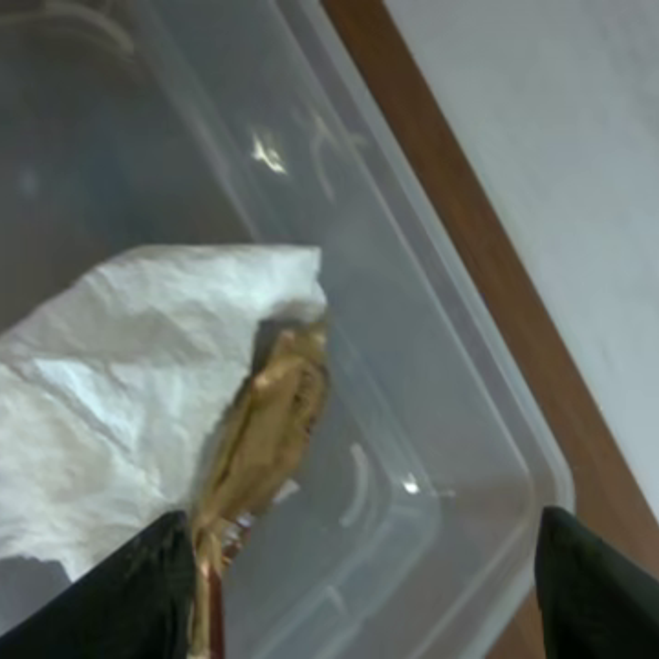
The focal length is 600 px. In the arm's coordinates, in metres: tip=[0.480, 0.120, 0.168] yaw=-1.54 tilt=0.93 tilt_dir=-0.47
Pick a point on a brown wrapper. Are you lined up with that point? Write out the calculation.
Brown wrapper: at (268, 421)
Where the gripper would land if lowered straight down: (125, 531)
Gap right in the picture ≈ 0.038 m
Gap up in the picture ≈ 0.042 m
Picture right, in the arm's axes = (cos(yaw), sin(yaw)) = (cos(-1.54), sin(-1.54)) = (0.031, -1.000)
Picture up, in the arm's axes = (-sin(yaw), cos(yaw)) = (1.000, 0.031)
Move = gap right * picture right + gap up * picture up = 0.038 * (0.031, -1.000) + 0.042 * (1.000, 0.031) = (0.043, -0.037) m
New position = tip + move = (0.480, 0.120) + (0.043, -0.037) = (0.523, 0.083) m
Length of the move = sqrt(0.043^2 + (-0.037)^2) = 0.057 m
Lined up (within 0.02 m)? 0.057 >= 0.02, so no
